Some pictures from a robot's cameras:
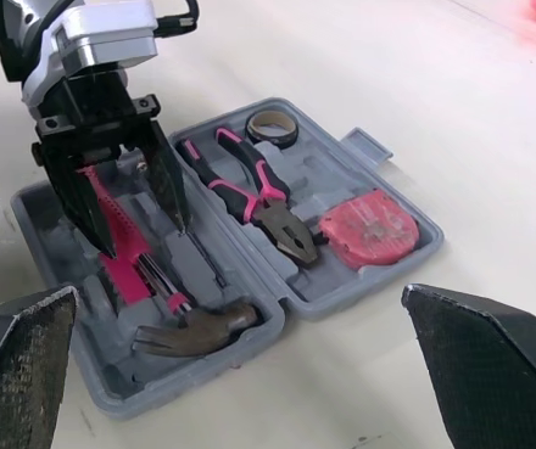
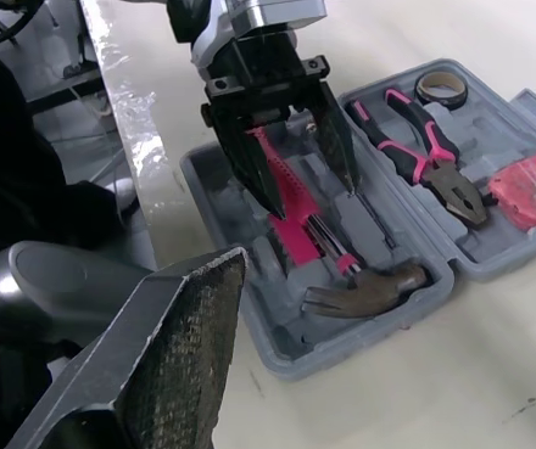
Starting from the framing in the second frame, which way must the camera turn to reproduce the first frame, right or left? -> right
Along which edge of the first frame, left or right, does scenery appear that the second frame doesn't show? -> right
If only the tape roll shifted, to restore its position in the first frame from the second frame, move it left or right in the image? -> left
